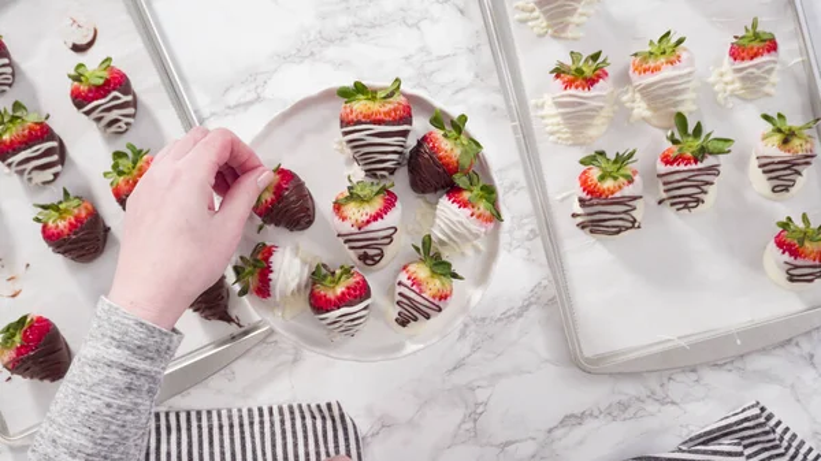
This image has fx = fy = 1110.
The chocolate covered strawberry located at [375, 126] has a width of 36 mm.
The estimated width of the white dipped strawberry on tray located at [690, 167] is 36 mm.
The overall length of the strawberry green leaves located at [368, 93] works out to 32 mm.
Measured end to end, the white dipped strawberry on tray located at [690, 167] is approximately 51 mm.
